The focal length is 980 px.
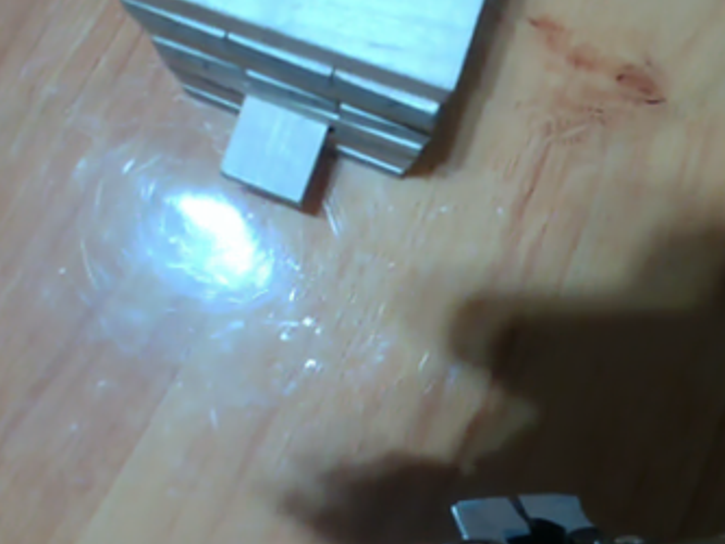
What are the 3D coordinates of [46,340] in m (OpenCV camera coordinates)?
(-0.102, 0.022, 0.317)

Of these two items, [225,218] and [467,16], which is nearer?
[467,16]

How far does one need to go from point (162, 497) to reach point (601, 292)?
0.159m

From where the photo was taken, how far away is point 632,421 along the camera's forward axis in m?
0.325

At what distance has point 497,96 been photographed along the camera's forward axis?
0.325 metres

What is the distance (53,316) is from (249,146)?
0.094m

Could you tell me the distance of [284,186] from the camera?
0.903 feet

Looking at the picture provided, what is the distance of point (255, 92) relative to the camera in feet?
0.875

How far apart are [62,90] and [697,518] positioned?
250 mm

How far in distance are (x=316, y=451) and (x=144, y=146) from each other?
114mm

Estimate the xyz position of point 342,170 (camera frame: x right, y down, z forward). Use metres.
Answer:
(-0.006, -0.033, 0.322)

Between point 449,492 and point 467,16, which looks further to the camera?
point 449,492

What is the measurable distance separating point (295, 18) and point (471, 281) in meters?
0.141

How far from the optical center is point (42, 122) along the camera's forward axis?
0.318 meters

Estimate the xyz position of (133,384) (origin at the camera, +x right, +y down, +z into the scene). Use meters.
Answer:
(-0.074, 0.036, 0.318)

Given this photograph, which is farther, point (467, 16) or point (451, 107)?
point (451, 107)

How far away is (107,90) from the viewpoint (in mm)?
319

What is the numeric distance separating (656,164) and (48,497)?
226mm

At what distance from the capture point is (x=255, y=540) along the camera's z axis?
319mm

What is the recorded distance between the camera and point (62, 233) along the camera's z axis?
12.50 inches

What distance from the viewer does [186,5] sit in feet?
0.678
